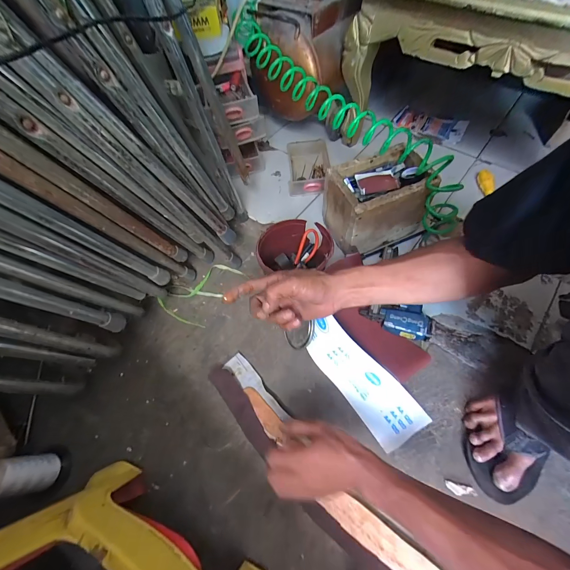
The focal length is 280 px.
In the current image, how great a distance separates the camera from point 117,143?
1.240ft

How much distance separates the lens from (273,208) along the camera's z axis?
81.5cm

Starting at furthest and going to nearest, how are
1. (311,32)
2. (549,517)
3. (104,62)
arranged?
(311,32), (549,517), (104,62)

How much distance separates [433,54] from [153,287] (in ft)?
2.496

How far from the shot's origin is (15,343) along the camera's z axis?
0.370 m

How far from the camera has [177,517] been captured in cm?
46.4

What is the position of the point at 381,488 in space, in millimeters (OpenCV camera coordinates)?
(115, 241, 326)

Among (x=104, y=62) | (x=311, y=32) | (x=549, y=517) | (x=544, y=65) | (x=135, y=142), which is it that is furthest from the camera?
(x=311, y=32)

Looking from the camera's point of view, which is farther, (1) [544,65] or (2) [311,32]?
(2) [311,32]

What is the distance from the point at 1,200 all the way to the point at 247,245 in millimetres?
476

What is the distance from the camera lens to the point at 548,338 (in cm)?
54.1

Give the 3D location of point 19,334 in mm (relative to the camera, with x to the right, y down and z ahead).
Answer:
(-354, 66, 366)

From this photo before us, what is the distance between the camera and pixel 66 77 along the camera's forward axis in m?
0.313

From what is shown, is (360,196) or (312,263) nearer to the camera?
(360,196)

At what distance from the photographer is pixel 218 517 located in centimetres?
46.0

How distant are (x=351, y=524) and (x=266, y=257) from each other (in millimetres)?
501

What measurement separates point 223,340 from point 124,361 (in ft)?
0.698

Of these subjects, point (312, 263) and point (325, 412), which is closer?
point (325, 412)

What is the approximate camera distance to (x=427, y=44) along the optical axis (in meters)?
0.578

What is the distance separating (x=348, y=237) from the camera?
1.987 ft

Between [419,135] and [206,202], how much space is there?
2.454ft

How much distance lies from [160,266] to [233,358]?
244 mm

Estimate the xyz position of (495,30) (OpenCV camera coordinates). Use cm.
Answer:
(38.0, -45.9, 49.6)
